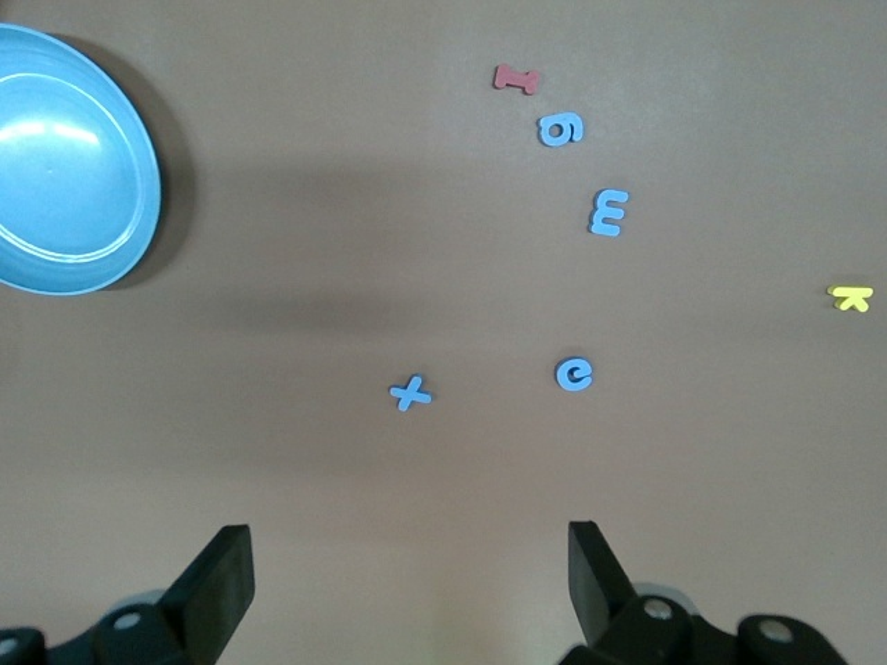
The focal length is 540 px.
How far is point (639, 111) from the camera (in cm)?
41.7
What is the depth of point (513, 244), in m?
0.45
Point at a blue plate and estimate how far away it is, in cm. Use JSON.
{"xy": [78, 160], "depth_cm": 43.0}
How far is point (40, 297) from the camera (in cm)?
47.1
